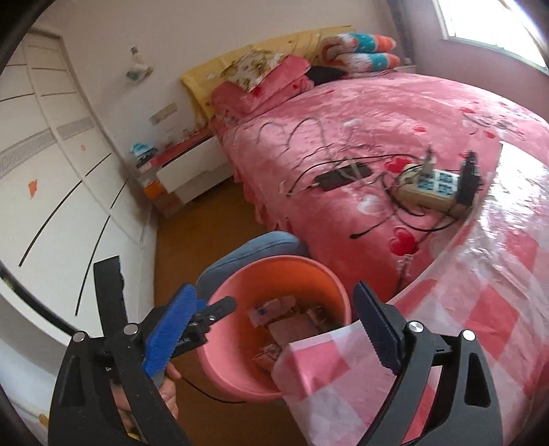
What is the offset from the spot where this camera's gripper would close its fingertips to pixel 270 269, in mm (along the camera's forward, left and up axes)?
(210, 11, -32)

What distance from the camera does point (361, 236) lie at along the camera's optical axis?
1.087 ft

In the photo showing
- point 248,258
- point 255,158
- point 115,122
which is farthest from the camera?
point 115,122

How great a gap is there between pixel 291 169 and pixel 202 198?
4.304ft

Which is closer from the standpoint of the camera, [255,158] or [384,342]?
[384,342]

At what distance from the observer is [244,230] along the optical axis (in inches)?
48.55

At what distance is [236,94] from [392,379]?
1525 mm

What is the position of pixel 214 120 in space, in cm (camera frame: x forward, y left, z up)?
(147.7, 48.8, 84.6)

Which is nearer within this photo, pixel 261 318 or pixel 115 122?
pixel 261 318

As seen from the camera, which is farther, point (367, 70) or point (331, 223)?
point (367, 70)

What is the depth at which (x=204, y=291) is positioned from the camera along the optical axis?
1.320ft

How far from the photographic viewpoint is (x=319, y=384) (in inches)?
5.13

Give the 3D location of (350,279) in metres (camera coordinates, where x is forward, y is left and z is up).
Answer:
(0.325, -0.121, -0.085)

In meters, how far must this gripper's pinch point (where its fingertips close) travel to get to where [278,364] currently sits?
0.104

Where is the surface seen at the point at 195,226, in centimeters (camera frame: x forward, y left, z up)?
(145.5, 58.4, 0.7)

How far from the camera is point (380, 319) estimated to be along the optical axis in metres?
0.078

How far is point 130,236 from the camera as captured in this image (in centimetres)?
120.8

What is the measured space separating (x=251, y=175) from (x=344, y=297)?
641mm

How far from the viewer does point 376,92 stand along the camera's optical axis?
0.894 meters

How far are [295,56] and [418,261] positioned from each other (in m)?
1.568

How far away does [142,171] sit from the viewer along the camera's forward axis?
1.402m

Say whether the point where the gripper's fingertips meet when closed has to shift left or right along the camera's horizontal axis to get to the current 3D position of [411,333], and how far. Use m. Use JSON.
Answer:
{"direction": "right", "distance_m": 0.051}

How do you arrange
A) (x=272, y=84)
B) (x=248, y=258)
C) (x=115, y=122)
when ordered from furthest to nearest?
1. (x=115, y=122)
2. (x=272, y=84)
3. (x=248, y=258)

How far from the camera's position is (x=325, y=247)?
39.0 centimetres

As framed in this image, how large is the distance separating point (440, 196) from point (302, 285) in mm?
301

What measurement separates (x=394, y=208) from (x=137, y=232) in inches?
62.23

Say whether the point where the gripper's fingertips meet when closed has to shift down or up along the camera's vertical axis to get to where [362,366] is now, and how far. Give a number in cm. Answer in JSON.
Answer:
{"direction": "down", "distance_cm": 7.2}
